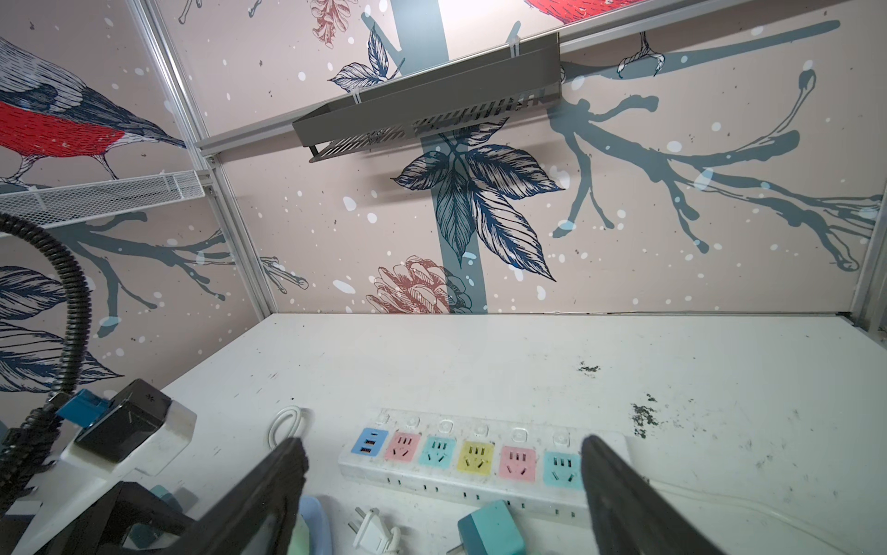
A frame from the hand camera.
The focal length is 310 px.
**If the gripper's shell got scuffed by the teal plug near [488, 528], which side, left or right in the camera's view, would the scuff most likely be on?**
right

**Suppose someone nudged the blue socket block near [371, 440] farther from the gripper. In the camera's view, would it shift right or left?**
left

